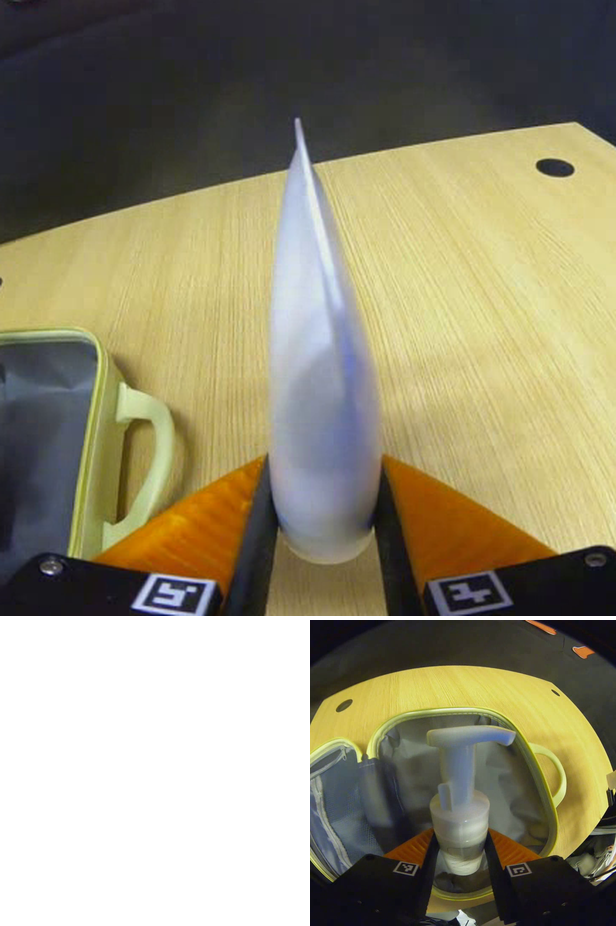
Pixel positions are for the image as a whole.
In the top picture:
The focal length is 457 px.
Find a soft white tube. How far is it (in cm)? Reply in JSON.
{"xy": [318, 366], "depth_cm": 10.2}
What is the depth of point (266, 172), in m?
0.652
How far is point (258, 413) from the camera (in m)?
0.361
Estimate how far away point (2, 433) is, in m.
0.344
